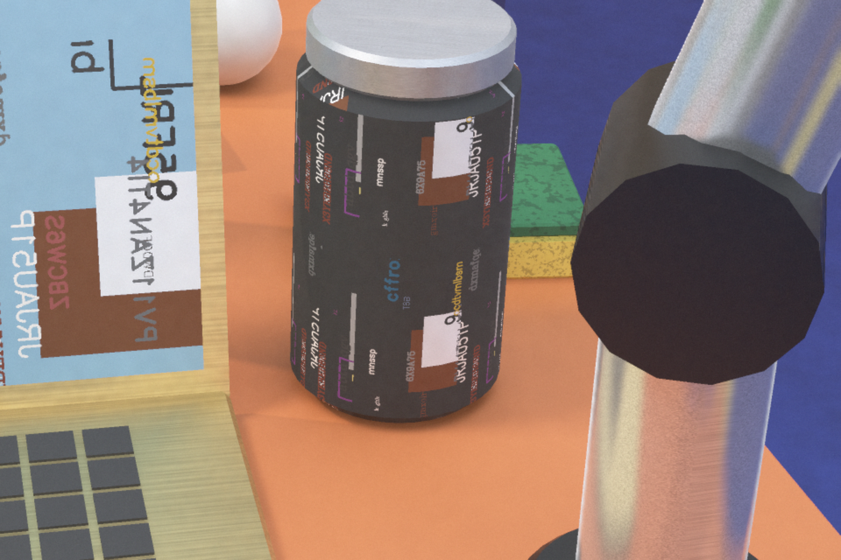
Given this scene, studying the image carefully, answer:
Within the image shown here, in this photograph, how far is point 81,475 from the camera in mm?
720

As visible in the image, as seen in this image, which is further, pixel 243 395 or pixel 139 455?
pixel 243 395

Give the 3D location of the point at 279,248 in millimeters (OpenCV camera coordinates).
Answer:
(-58, -13, 886)

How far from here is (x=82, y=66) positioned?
726 mm

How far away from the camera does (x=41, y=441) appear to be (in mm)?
735

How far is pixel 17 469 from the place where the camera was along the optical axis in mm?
720

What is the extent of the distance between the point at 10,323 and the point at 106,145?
7.0 centimetres

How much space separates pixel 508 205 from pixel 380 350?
0.068m

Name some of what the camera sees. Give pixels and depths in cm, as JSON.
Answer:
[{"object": "jar", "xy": [402, 204], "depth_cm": 72.8}]

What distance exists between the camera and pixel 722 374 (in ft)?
1.843

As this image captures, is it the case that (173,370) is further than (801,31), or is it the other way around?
(173,370)

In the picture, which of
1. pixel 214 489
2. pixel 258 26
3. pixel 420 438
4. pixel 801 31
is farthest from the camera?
pixel 258 26

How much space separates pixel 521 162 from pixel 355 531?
238 millimetres

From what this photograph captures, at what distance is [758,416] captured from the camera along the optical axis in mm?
593

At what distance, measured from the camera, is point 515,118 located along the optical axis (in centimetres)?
74.1

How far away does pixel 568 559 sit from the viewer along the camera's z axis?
655mm

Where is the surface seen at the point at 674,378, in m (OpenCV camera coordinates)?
(0.066, 0.026, 0.565)

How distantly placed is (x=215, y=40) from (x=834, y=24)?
27.2 cm
